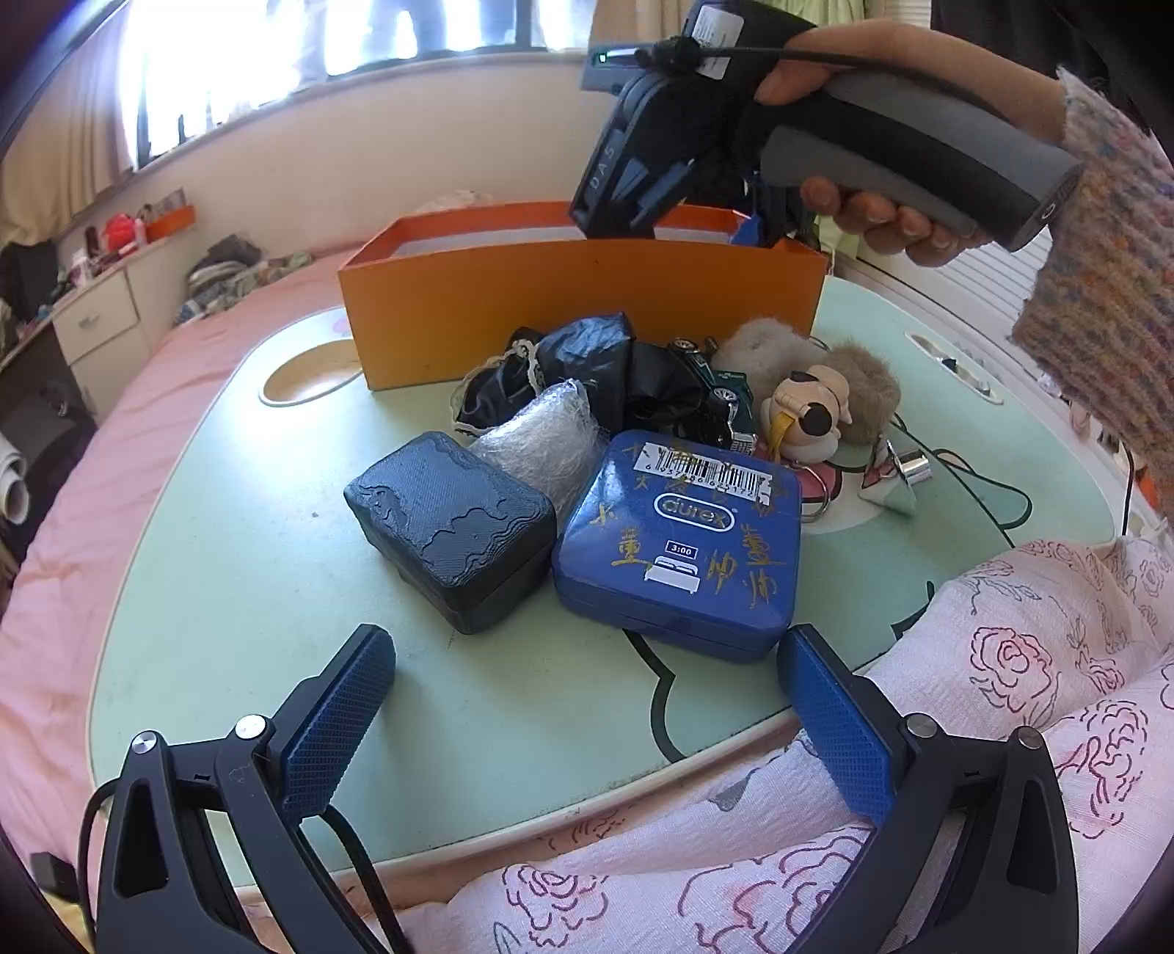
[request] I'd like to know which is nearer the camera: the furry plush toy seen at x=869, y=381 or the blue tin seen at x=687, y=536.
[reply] The blue tin
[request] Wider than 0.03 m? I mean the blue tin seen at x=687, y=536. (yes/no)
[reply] Yes
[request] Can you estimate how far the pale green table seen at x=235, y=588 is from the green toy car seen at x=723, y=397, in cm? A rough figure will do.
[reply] 19 cm
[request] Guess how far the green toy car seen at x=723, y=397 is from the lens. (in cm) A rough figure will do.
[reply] 15 cm
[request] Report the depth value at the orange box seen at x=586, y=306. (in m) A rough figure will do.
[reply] 0.19 m
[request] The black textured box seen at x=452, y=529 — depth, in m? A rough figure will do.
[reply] 0.11 m
